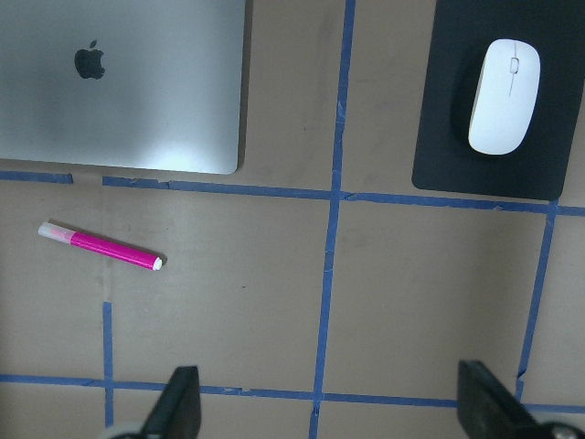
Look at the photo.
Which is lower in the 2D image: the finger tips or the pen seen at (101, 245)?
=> the finger tips
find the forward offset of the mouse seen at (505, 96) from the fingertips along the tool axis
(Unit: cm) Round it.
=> around 27 cm
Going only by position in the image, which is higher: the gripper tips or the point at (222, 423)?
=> the gripper tips
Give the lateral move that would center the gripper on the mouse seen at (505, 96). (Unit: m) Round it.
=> right by 0.19 m
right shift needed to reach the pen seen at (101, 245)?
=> no
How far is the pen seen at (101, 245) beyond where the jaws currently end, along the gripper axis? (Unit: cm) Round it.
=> around 30 cm
